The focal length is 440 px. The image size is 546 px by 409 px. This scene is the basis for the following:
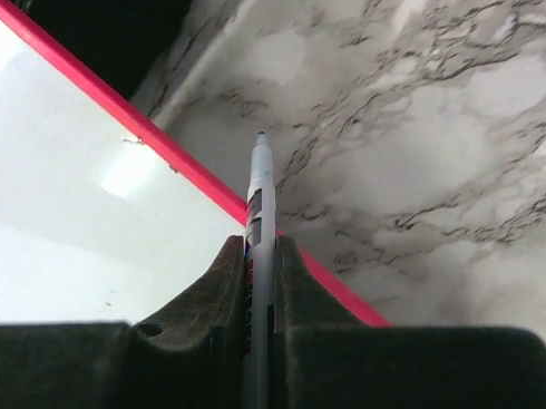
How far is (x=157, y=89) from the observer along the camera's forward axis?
31.8 cm

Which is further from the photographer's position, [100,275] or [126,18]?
[126,18]

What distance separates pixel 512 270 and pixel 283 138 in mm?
133

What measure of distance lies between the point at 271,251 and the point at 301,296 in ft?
0.118

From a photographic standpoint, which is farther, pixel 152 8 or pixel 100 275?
pixel 152 8

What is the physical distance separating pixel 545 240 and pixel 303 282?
0.121 m

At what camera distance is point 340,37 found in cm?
22.3

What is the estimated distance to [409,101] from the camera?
0.203m

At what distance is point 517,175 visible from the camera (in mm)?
176

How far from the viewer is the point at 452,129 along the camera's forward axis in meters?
0.191

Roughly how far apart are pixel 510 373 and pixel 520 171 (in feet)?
0.532

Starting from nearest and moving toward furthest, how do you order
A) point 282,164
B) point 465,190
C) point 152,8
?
point 465,190 < point 282,164 < point 152,8

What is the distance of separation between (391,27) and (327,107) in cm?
5.1

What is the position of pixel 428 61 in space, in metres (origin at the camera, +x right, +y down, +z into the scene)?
(0.071, -0.065, 0.196)

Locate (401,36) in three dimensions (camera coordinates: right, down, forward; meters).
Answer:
(0.061, -0.080, 0.203)

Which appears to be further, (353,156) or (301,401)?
(353,156)

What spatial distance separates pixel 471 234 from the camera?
0.618ft

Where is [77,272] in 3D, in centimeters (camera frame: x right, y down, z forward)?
(-8.8, 3.1, 20.0)

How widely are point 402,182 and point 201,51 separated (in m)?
0.164

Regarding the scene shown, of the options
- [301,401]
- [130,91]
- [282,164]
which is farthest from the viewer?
[130,91]

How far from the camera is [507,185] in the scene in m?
0.178

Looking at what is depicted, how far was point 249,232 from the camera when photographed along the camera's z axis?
0.137 m

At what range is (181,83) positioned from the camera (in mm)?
302
